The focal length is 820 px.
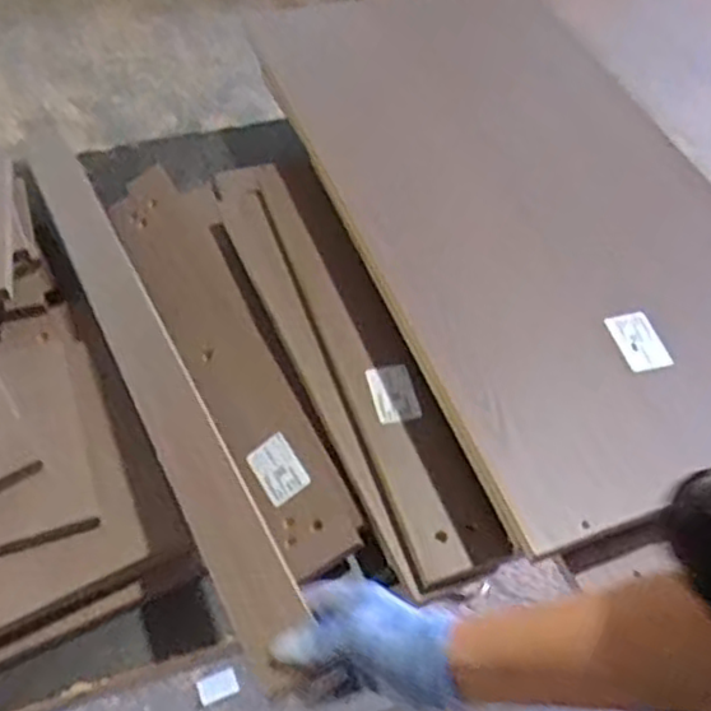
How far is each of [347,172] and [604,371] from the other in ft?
1.00

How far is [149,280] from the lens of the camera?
32.51 inches

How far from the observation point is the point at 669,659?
43.2 cm

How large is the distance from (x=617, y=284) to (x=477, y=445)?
21.2cm

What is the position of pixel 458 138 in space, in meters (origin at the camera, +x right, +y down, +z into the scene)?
(0.094, -0.199, 0.747)

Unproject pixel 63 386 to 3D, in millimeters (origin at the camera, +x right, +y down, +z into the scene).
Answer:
(-250, 27, 717)

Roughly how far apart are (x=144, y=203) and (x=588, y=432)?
53.4 cm

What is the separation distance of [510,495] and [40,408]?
38.8cm

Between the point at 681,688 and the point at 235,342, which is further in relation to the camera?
the point at 235,342

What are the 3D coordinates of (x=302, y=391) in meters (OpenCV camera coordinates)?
(-0.049, 0.034, 0.766)

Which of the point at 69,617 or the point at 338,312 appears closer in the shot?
the point at 69,617

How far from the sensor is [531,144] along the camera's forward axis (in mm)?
770

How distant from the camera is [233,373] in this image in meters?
0.79

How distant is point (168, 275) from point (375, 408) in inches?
10.53

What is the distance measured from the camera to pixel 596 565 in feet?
2.10

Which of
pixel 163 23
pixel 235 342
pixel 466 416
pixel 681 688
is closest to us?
pixel 681 688

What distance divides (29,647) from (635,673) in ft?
1.50

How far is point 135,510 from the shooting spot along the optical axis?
2.212 feet

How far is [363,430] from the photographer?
2.363 feet

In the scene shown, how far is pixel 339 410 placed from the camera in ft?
2.42

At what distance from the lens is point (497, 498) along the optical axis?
632 mm

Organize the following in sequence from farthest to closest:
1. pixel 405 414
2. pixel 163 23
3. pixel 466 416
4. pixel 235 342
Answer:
pixel 163 23 → pixel 235 342 → pixel 405 414 → pixel 466 416

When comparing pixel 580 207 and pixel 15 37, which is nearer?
pixel 580 207
